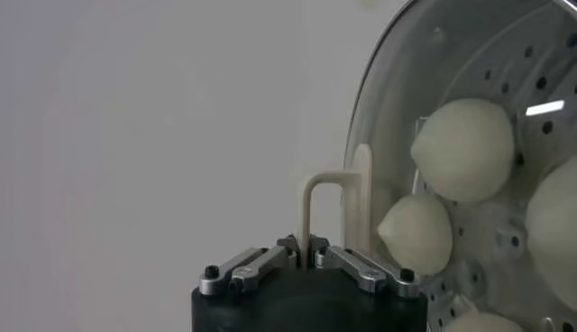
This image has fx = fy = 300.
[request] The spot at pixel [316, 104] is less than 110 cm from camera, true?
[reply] Yes.
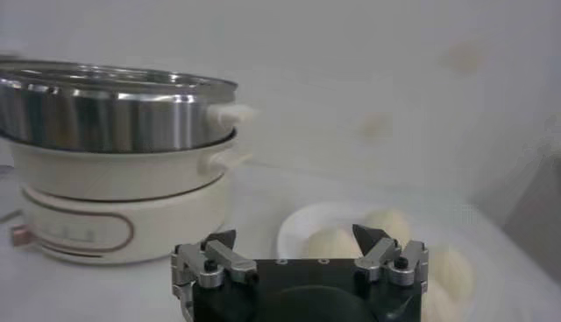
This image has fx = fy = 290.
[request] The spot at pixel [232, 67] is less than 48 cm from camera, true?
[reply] No.
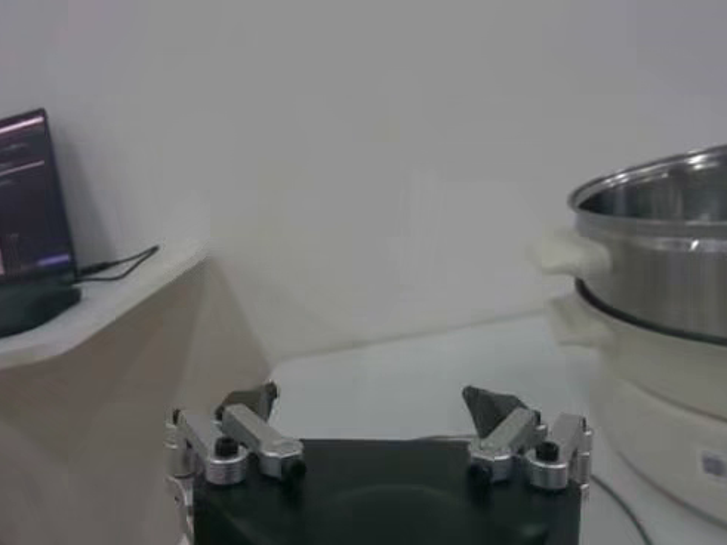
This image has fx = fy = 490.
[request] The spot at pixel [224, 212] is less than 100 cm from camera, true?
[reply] Yes.
